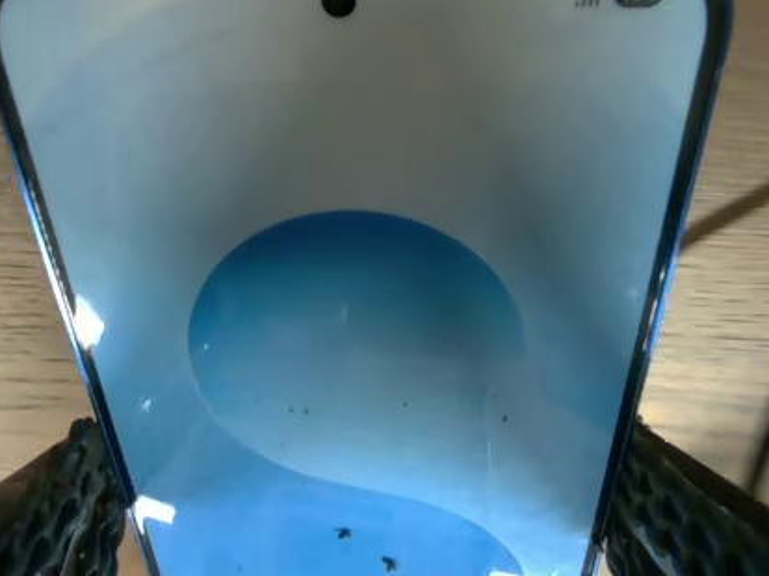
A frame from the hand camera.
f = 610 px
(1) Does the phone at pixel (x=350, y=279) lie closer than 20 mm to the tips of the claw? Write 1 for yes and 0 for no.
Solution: 0
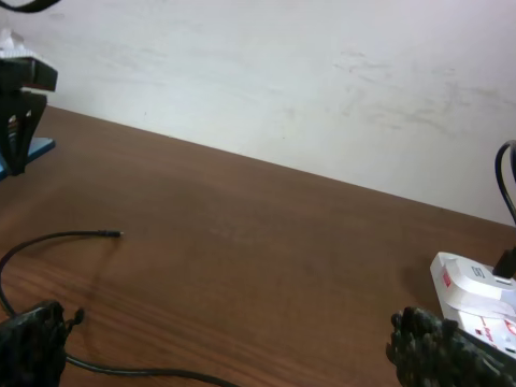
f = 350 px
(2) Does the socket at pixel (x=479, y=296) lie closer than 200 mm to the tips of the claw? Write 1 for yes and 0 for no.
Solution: 0
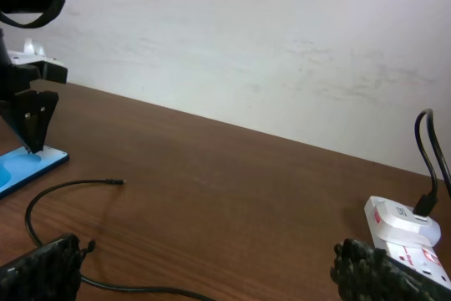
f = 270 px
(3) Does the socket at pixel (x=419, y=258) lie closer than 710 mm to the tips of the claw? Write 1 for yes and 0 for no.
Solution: 1
